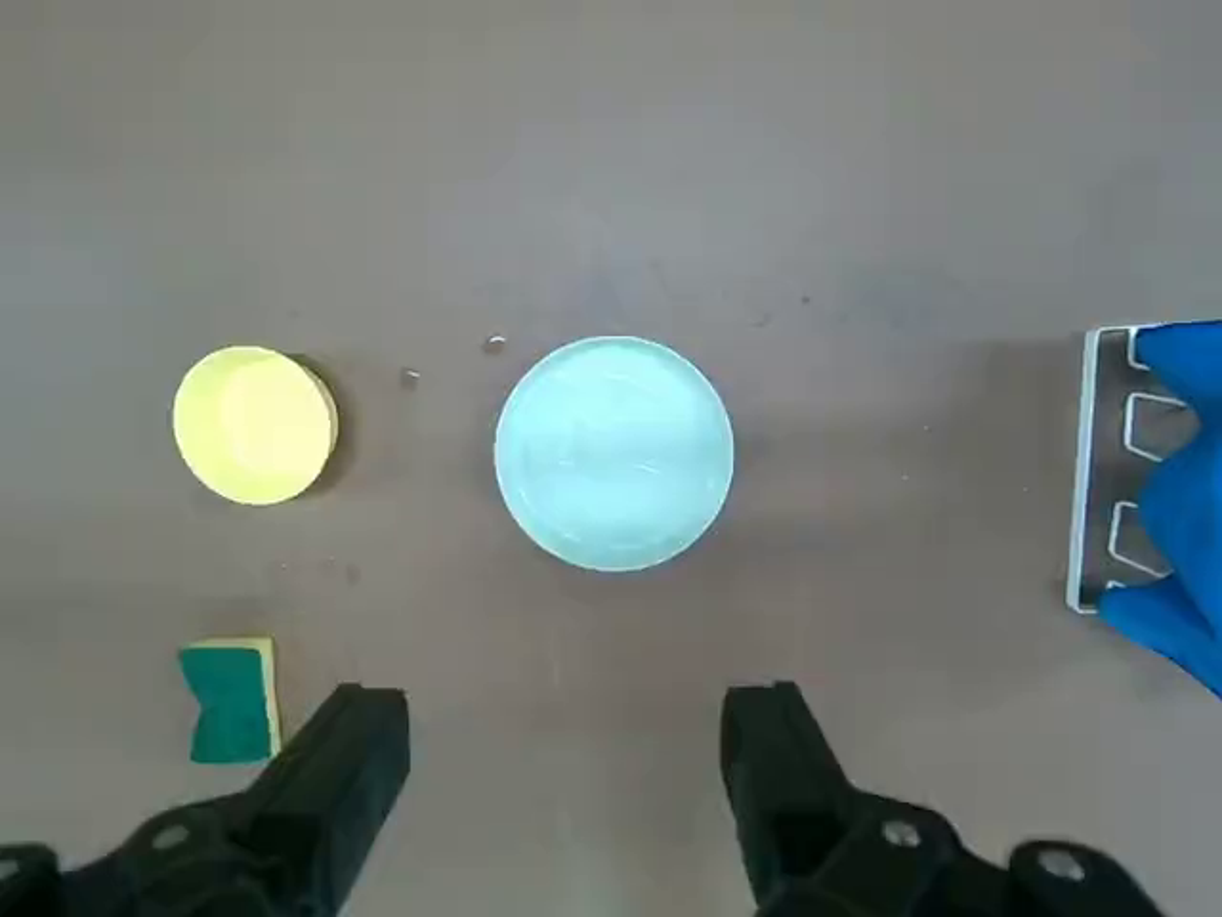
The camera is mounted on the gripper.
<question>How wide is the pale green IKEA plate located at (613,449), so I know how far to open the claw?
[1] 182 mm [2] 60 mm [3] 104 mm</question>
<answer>[1]</answer>
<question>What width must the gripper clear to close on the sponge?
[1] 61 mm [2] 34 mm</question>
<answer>[1]</answer>
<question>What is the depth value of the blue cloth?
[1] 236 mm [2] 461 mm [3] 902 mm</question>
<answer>[2]</answer>
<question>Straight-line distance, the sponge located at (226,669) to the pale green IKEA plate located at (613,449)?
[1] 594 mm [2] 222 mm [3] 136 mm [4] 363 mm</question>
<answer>[4]</answer>
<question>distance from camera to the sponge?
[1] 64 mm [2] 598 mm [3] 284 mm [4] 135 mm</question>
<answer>[2]</answer>
